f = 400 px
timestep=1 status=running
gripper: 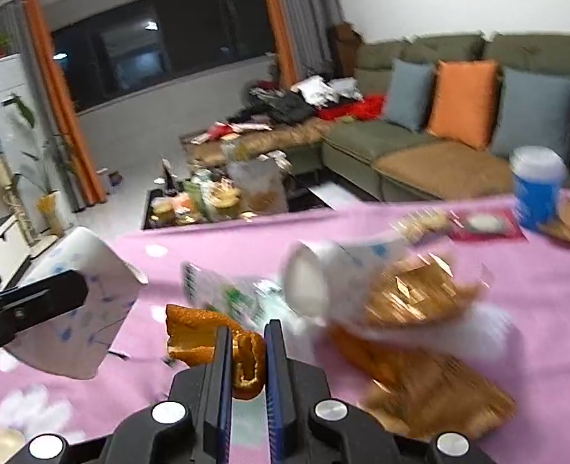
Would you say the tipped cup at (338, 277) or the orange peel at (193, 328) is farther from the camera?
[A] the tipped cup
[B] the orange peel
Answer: [A] the tipped cup
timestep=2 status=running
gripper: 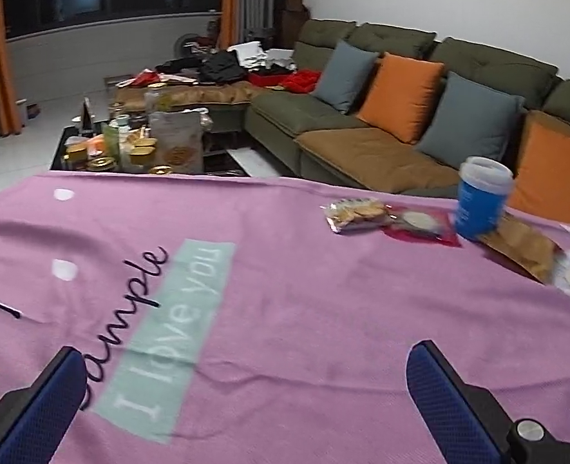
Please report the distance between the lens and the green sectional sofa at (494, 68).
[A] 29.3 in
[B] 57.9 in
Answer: [B] 57.9 in
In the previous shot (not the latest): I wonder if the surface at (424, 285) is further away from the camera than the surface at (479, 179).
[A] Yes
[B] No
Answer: [B] No
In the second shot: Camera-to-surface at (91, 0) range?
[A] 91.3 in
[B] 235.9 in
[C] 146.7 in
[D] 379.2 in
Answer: [C] 146.7 in
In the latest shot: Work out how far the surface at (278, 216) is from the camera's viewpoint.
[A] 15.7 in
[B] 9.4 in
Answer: [A] 15.7 in
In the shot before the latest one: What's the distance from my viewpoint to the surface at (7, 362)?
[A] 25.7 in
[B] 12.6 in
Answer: [B] 12.6 in
